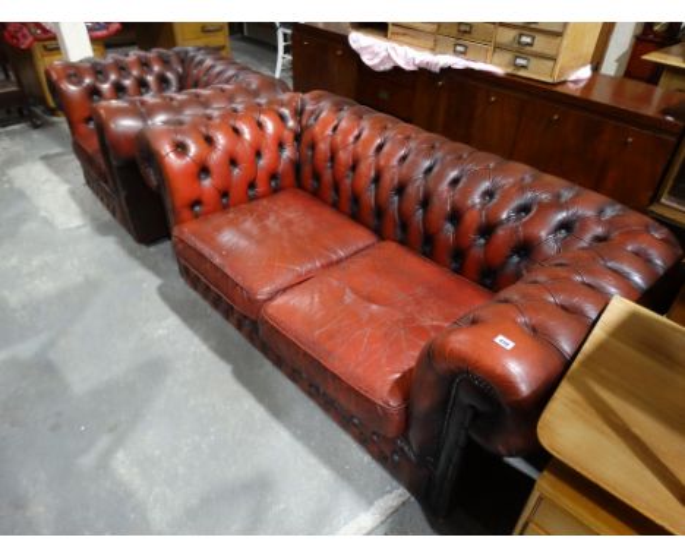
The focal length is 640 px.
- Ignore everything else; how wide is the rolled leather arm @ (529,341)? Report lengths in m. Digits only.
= 0.23
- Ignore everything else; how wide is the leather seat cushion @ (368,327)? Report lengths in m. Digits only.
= 0.52
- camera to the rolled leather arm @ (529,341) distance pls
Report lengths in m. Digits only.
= 1.37
